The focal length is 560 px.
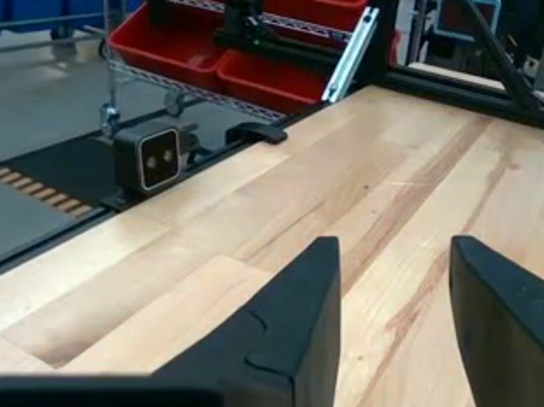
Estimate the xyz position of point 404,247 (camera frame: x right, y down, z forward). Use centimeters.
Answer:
(10.2, 3.3, 41.9)

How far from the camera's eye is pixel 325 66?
2.706 ft

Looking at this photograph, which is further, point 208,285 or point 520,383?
point 208,285

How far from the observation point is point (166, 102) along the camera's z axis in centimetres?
293.2

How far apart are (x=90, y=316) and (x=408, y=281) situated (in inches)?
7.93

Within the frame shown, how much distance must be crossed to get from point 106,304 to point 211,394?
329mm

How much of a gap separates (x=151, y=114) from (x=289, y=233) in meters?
2.538

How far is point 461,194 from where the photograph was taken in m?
0.504

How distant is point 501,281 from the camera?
83 millimetres

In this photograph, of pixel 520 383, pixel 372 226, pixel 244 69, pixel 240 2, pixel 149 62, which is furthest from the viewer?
pixel 149 62

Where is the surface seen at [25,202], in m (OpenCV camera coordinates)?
(-0.850, -0.008, 2.050)

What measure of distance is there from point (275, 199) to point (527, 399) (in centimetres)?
40.7

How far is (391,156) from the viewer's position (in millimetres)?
571

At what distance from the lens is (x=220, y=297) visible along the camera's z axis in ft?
1.171

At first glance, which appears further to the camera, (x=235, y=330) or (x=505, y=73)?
(x=505, y=73)

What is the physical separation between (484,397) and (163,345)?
0.257 meters

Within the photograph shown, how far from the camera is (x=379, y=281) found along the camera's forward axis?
1.242 feet

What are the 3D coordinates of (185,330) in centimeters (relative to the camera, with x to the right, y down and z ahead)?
(-4.8, 7.2, 33.1)

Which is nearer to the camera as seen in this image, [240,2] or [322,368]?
[322,368]

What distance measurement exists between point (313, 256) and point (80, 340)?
0.844 ft

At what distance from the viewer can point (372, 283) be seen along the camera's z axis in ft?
1.241

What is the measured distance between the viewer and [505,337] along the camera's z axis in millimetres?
73

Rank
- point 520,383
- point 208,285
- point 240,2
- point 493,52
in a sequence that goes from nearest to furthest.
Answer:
point 520,383
point 208,285
point 493,52
point 240,2
